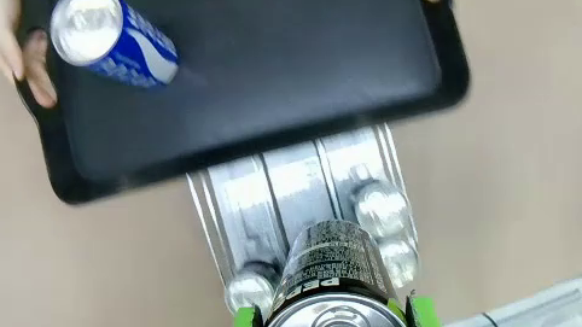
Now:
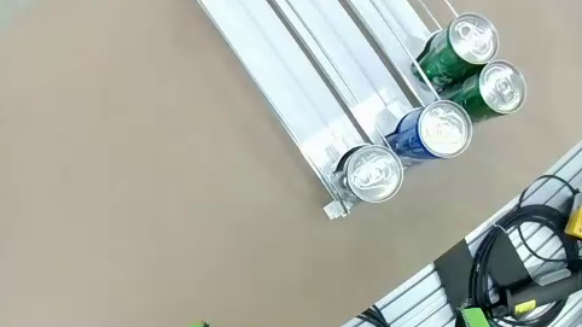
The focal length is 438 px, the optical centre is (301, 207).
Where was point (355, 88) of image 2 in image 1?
[290, 195]
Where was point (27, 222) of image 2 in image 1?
[0, 202]
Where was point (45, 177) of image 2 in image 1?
[21, 173]
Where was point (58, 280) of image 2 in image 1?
[12, 257]
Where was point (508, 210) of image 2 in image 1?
out of view
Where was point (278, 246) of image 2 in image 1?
[183, 302]
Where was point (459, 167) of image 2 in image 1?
hidden
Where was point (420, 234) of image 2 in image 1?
out of view
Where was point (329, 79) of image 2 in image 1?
[270, 179]
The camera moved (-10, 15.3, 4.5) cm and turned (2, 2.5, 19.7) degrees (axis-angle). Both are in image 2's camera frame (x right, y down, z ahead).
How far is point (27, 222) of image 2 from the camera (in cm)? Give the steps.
In image 1: (0, 202)
Lens distortion: too large to triangulate
Estimated depth ≈ 49.8 cm
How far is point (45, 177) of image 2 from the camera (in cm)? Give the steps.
In image 1: (21, 173)
Lens distortion: too large to triangulate
Estimated depth ≈ 49.5 cm
